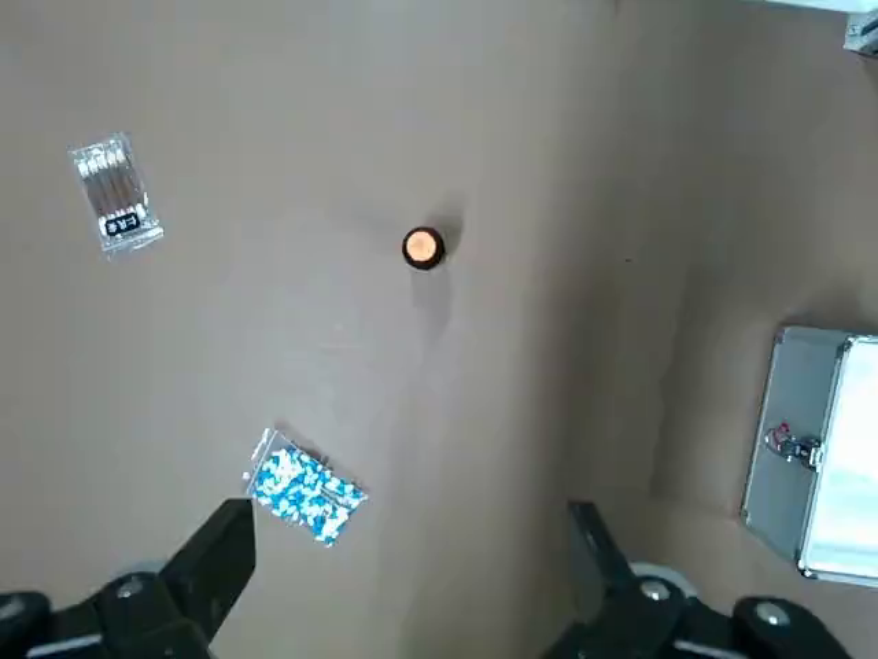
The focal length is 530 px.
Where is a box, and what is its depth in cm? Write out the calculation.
Location: (810, 507)
Endpoints: (810, 328), (810, 577)
Apparent size = 577 − 328 = 249 px
Actual size ≈ 25.3 cm
Depth = focal length × actual size / apparent size = 530 × 25.3 / 249 = 53.9 cm
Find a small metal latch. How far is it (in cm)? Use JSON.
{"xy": [803, 449], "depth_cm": 53.8}
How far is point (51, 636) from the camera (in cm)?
9.2
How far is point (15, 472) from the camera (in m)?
0.663
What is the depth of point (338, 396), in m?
0.644
